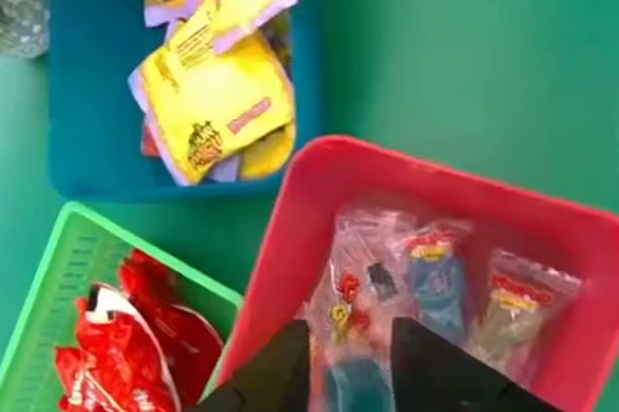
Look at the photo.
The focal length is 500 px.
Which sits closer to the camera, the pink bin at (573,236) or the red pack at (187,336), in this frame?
the pink bin
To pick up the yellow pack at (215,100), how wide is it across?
roughly 7.8 cm
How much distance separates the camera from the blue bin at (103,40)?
roughly 26.7 cm
